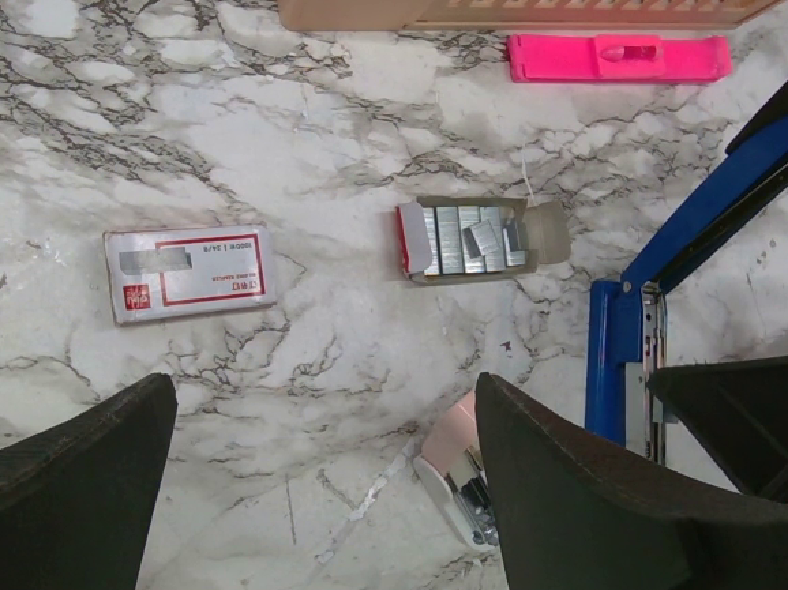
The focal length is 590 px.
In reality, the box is 0.04 meters wide.
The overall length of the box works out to 0.07 meters.
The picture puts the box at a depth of 0.25 meters.
